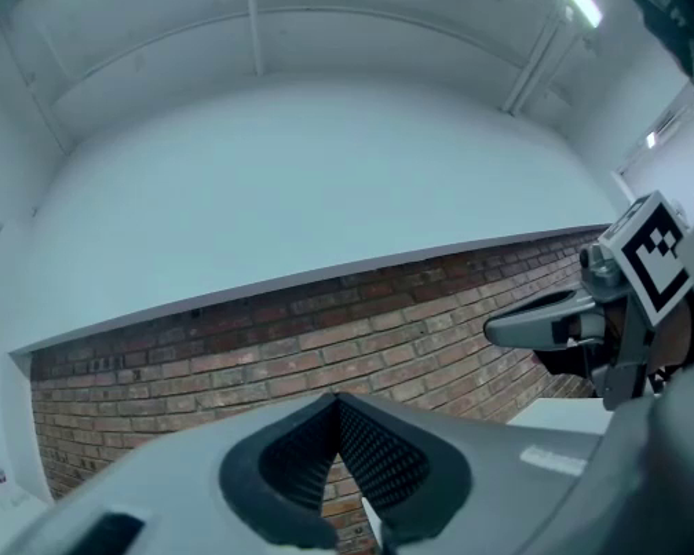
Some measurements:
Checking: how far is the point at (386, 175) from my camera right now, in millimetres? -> about 741 mm
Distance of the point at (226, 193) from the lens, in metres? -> about 0.616 m
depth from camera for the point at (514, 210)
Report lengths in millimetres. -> about 820 mm
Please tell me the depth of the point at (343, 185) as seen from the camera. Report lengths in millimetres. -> about 690 mm
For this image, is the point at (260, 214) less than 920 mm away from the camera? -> yes
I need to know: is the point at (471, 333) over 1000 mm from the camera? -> no
